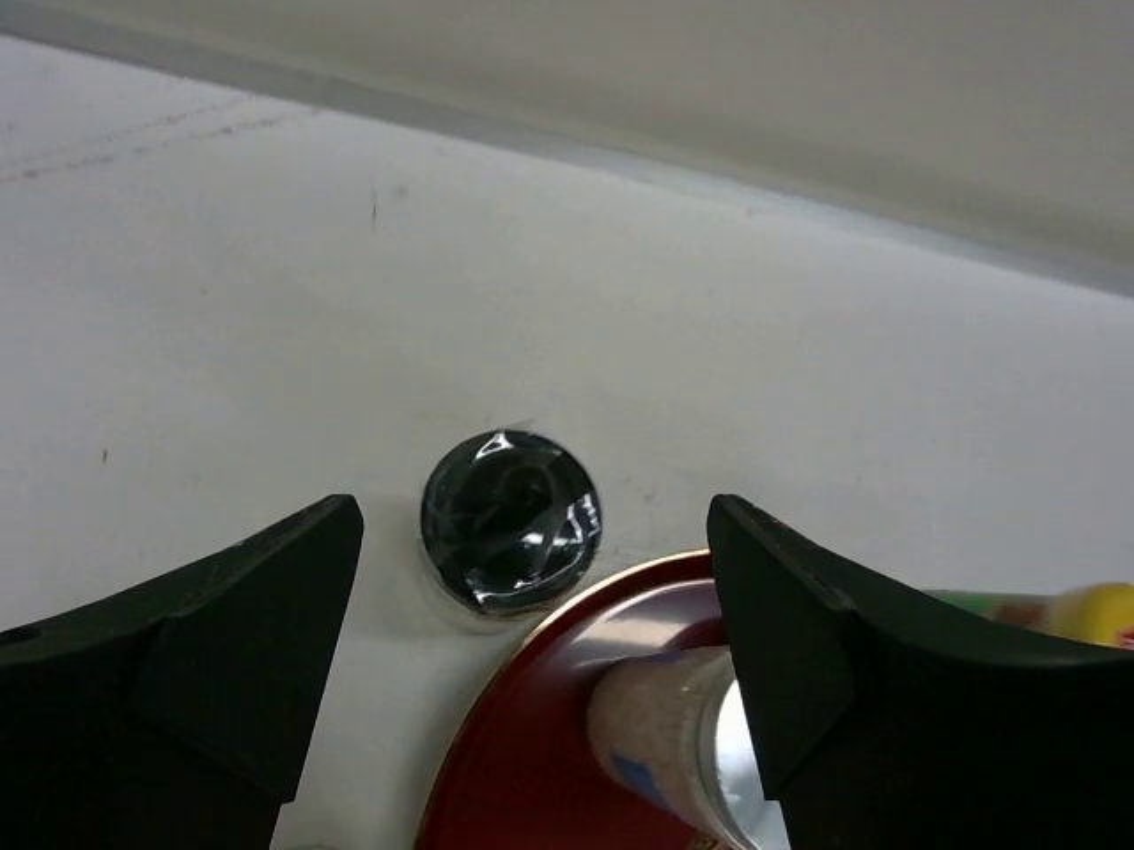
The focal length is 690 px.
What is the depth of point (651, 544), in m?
0.35
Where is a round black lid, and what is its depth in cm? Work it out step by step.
Position in the image: (509, 505)
Endpoints: (469, 438), (551, 601)
Apparent size = sqrt((551 - 469)^2 + (601 - 438)^2) = 182 px
Real size: about 6.1 cm
Depth = focal length * real size / apparent size = 690 * 6.1 / 182 = 23.1 cm
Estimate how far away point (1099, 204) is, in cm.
43.4
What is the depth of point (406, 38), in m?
0.40
